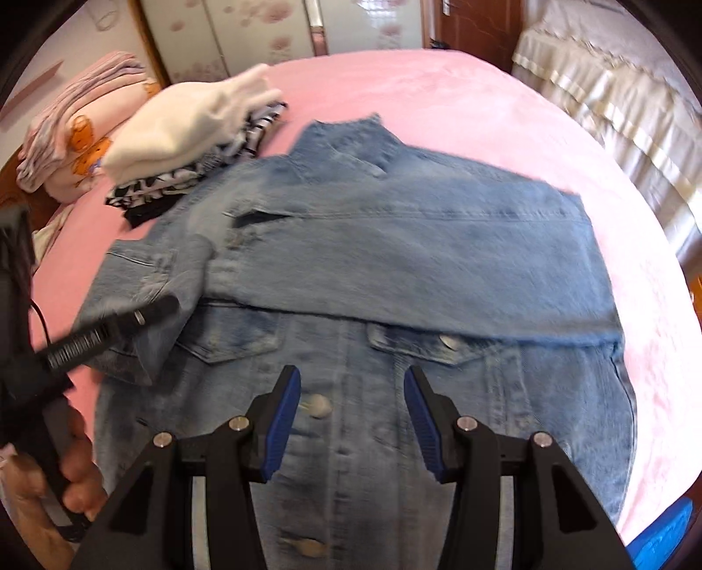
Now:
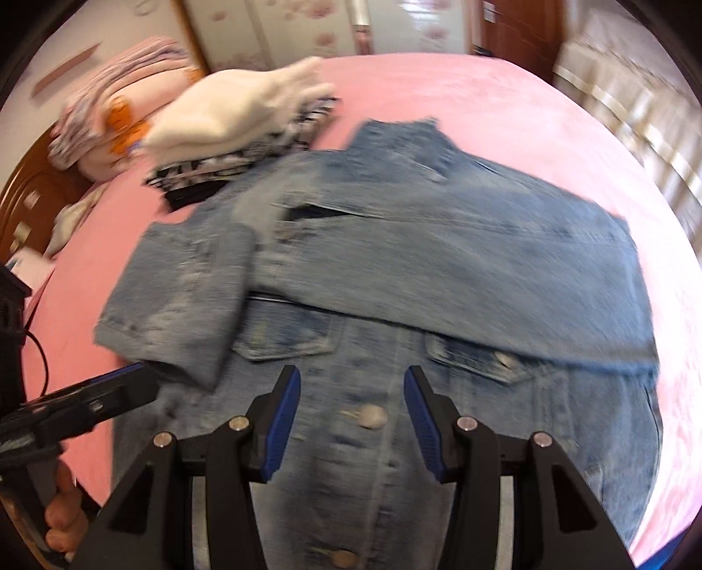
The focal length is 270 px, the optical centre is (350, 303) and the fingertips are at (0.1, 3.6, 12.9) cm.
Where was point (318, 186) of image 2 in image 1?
[264, 192]
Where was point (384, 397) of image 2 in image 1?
[329, 387]
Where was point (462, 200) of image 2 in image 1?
[403, 192]
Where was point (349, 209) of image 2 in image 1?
[292, 211]
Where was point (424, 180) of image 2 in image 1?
[365, 176]
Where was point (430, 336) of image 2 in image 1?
[371, 326]
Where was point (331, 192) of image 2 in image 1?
[276, 196]
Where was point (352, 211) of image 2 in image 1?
[296, 213]
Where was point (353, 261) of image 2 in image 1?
[297, 261]
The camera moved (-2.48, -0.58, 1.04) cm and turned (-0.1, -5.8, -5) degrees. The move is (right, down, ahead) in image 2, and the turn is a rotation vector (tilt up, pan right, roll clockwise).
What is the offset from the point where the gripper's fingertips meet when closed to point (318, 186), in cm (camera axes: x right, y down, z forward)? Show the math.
Same point in image 1: (264, 192)
Lens distortion: too large to triangulate
Depth by eye ~ 29.8 cm
Right of the camera ~ -3.9 cm
Down from the camera ~ -13.9 cm
Offset = (right, down, depth) - fingertips = (-3.9, -13.9, 29.8) - (0.1, 3.6, 12.9) = (-4.0, -17.5, 16.9) cm
Between the fingers? no
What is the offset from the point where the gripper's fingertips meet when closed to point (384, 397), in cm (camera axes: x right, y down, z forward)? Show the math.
Same point in image 1: (329, 387)
Lens distortion: too large to triangulate
Depth by eye ~ 18.1 cm
Right of the camera ~ 2.3 cm
Down from the camera ~ 6.7 cm
Offset = (right, down, depth) - fingertips = (2.3, 6.7, 18.1) - (0.1, 3.6, 12.9) = (2.2, 3.1, 5.2) cm
Between the fingers? no
